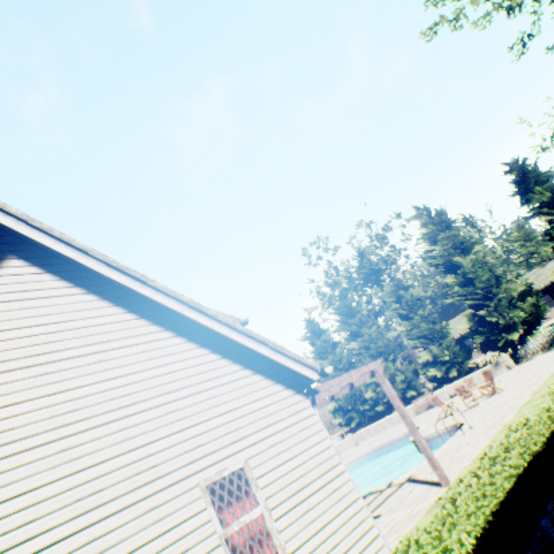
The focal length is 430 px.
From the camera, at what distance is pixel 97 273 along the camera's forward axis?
723 cm

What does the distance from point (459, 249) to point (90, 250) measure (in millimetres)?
32295

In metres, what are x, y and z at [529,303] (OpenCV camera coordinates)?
(17.66, 1.75, 31.55)

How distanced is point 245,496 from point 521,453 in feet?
20.6

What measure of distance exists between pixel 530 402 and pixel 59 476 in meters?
15.1

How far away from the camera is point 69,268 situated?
7348 millimetres

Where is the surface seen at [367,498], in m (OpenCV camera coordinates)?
(2.77, 6.84, 13.90)

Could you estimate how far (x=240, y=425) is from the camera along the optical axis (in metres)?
7.70

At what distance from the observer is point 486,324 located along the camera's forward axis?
32772 mm

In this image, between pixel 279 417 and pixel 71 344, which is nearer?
pixel 71 344

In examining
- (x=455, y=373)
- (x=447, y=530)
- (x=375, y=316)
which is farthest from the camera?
(x=375, y=316)

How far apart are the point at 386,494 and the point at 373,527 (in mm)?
5302

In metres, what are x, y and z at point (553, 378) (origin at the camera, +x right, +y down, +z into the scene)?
(10.70, 3.90, 17.64)

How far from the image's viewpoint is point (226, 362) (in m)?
8.32

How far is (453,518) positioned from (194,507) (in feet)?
14.8

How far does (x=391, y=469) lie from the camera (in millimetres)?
27580

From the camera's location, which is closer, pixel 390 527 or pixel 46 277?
pixel 46 277

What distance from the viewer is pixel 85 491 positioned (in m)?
5.62

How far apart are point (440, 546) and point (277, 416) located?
10.7ft

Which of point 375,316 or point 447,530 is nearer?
point 447,530

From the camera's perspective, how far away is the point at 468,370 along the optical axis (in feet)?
115

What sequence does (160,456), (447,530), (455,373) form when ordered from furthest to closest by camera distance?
(455,373) → (447,530) → (160,456)

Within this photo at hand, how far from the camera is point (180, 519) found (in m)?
6.18
